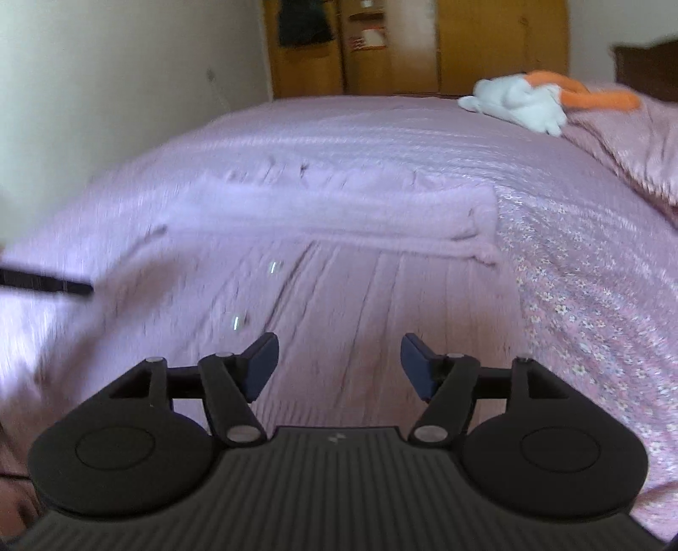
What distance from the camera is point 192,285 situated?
30.4 cm

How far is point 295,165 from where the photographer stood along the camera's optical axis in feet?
1.818

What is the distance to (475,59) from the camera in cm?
212.9

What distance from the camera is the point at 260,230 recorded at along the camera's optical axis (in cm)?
37.9

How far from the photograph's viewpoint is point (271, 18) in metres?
2.761

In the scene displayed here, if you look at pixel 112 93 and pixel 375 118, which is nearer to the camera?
pixel 375 118

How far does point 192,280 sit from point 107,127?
2.031 metres

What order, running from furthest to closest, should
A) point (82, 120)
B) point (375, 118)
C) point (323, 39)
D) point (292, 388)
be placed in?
1. point (323, 39)
2. point (82, 120)
3. point (375, 118)
4. point (292, 388)

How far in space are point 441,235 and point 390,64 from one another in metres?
2.790

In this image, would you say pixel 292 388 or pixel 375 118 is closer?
pixel 292 388

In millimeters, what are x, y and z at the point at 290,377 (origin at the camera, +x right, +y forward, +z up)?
(-33, 215, -81)

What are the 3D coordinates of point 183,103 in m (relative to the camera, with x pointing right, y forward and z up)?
(-1.249, 2.135, 1.315)

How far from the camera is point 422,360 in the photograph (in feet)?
0.332

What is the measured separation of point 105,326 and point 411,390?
0.305m

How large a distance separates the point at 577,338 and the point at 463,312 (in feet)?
0.366

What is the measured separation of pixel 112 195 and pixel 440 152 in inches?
29.18

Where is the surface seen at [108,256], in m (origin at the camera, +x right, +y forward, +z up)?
(-0.328, 0.371, 0.012)

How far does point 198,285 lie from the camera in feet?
0.993

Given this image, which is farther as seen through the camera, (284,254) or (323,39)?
(323,39)

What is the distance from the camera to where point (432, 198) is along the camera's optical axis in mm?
417

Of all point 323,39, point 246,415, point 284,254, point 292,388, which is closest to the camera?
point 246,415

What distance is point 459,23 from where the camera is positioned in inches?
77.29

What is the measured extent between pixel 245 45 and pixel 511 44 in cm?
263.5
